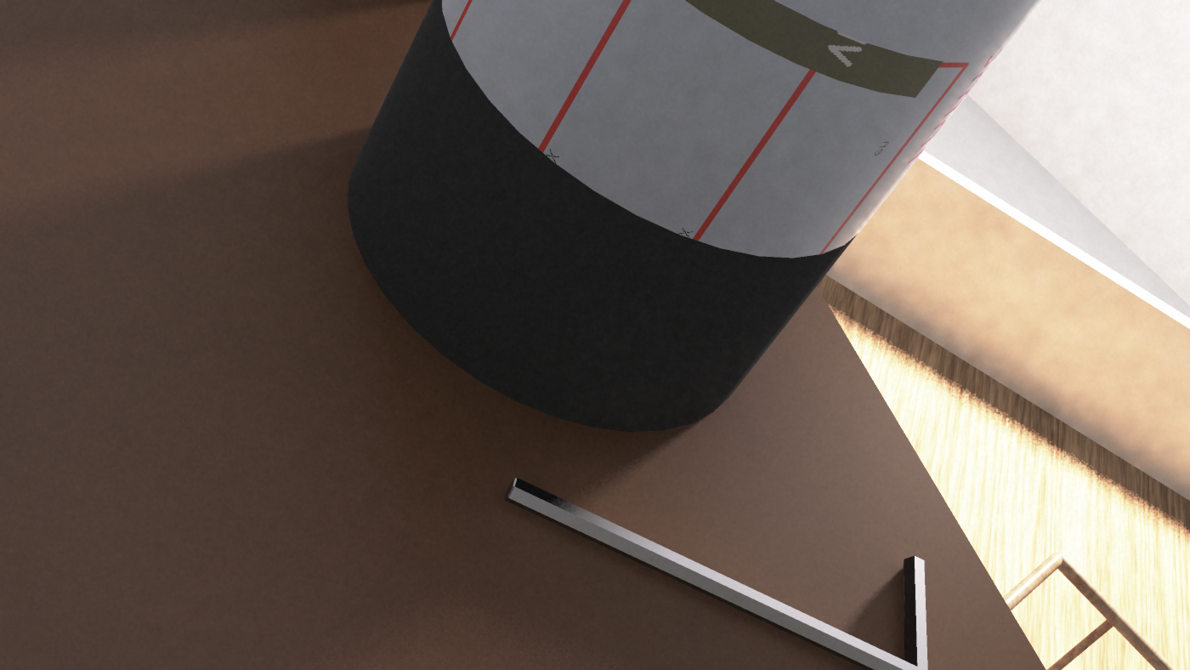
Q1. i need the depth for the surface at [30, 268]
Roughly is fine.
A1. 8 inches

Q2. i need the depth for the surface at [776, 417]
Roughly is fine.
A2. 10 inches

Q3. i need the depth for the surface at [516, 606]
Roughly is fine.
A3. 8 inches

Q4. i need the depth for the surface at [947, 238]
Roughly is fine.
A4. 57 inches

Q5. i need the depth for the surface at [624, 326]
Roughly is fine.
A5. 9 inches

